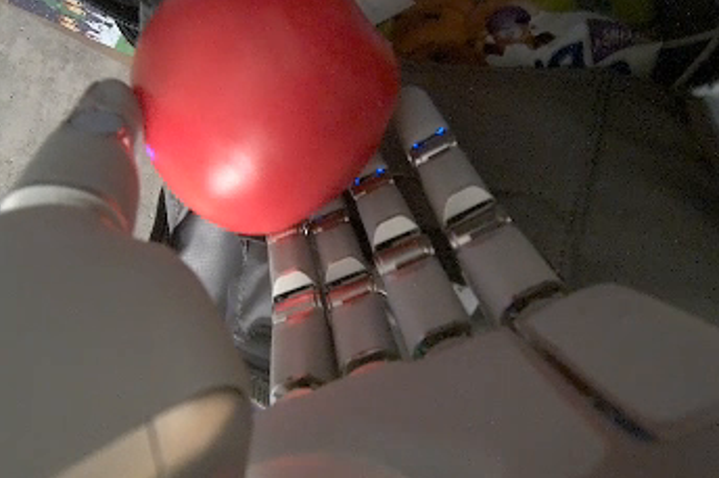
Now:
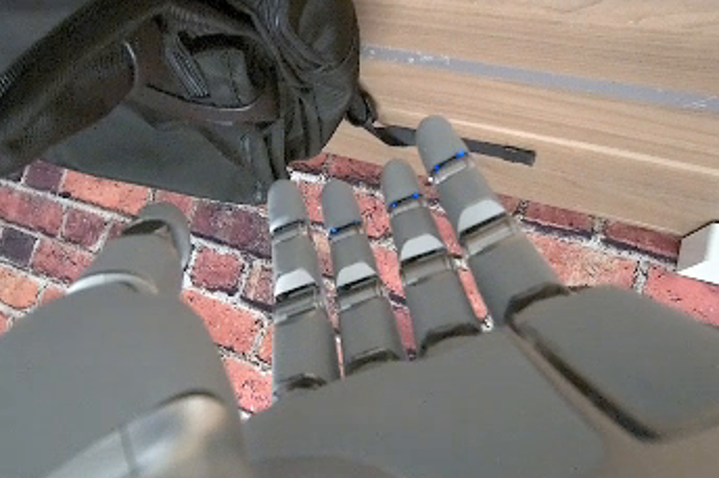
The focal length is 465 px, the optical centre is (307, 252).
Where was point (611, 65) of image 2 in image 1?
out of view
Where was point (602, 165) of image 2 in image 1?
out of view
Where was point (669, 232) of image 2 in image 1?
out of view
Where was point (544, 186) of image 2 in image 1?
out of view
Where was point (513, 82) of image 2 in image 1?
out of view
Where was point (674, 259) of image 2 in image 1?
out of view
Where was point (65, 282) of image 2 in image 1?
hidden
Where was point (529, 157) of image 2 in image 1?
out of view
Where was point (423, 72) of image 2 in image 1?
out of view
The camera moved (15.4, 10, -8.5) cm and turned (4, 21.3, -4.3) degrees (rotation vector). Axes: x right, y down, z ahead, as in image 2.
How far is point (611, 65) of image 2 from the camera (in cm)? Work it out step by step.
Same point in image 1: out of view, so can't triangulate
Estimated depth ≈ 35.6 cm
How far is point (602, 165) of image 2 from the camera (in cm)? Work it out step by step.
Same point in image 1: out of view, so can't triangulate
Estimated depth ≈ 48.7 cm
